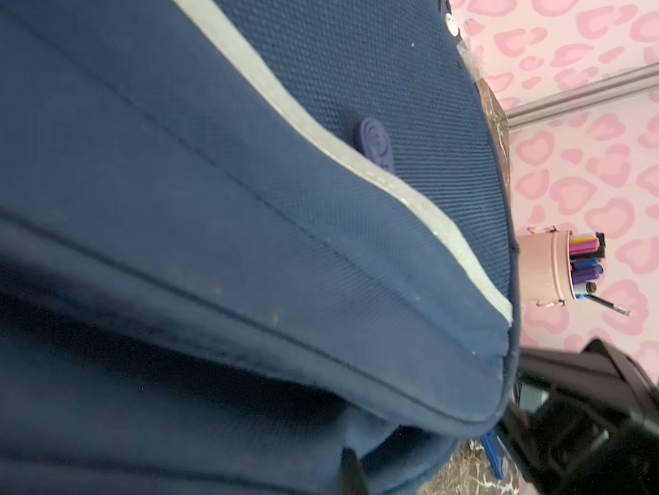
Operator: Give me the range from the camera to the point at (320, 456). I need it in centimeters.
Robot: 8.0
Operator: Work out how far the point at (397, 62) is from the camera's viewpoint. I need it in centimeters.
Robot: 13.5
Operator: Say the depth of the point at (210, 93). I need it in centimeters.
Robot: 6.5
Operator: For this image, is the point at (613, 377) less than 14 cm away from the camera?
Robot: no
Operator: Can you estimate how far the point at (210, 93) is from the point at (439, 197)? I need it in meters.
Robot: 0.102
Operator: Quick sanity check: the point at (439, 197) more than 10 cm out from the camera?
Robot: yes
